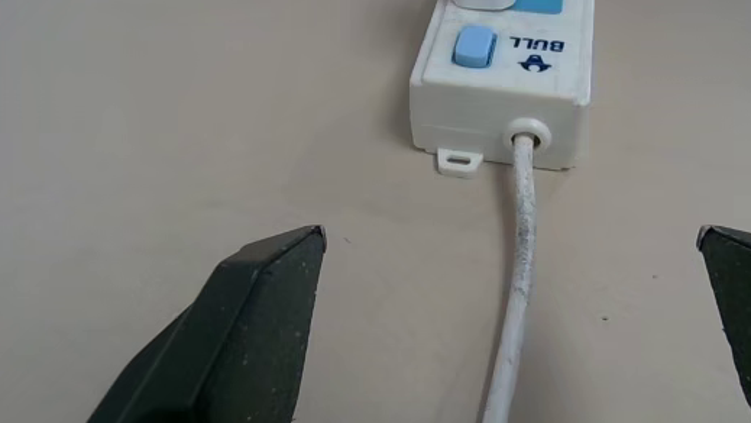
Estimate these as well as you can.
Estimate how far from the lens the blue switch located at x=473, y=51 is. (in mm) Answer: About 181 millimeters.
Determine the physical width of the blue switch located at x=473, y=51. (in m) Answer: My estimate is 0.012 meters.
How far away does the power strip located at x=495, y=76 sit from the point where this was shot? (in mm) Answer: 179 millimeters or so.
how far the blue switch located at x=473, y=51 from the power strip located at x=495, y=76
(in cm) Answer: Somewhere around 1.1 centimeters.
